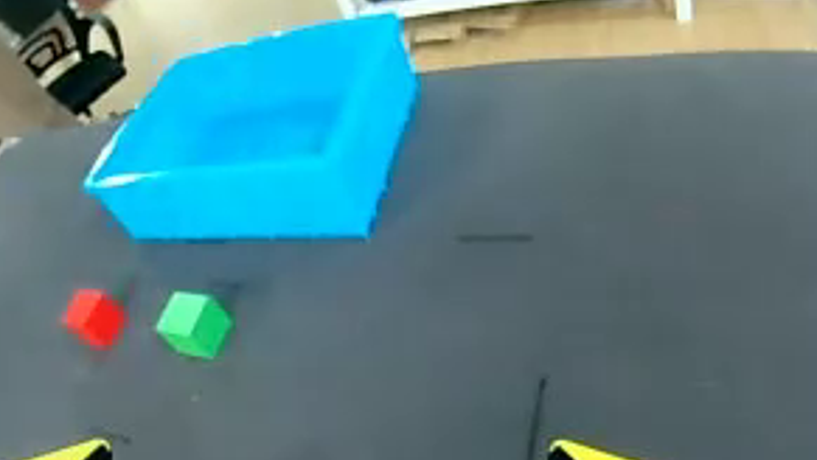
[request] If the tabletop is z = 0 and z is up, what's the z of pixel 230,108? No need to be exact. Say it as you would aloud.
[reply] Two centimetres
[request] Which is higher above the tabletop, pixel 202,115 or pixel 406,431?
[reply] Pixel 202,115
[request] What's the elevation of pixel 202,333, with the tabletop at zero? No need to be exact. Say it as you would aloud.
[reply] Two centimetres
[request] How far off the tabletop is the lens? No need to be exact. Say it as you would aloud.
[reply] Twenty-six centimetres
